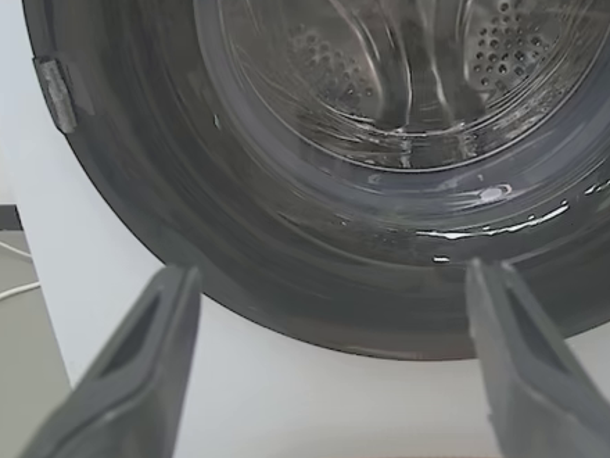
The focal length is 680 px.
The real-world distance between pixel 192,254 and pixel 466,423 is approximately 29.0cm.
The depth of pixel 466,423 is 59.3cm.
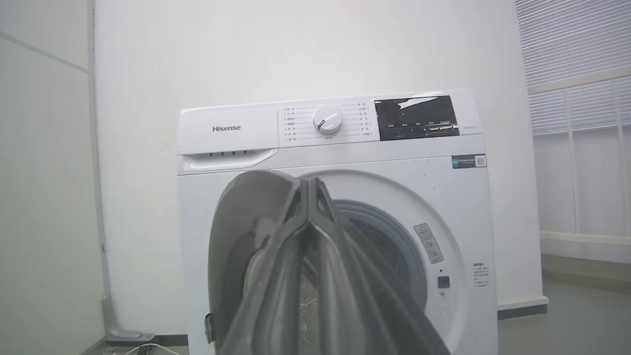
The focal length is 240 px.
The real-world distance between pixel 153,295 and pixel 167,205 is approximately 41.0cm.
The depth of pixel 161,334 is 105.6cm.
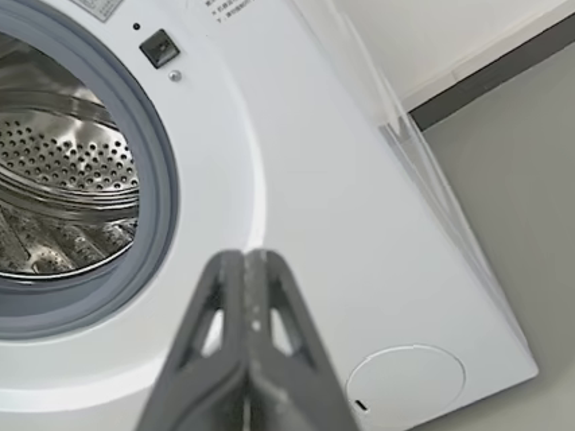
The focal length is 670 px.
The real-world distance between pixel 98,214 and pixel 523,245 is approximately 58.3cm.
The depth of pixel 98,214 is 97.1cm.
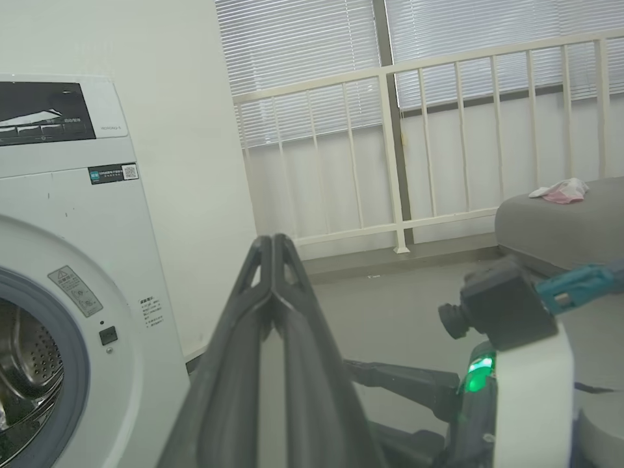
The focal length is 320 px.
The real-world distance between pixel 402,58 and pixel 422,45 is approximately 10.8cm.
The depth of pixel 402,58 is 162.8cm.
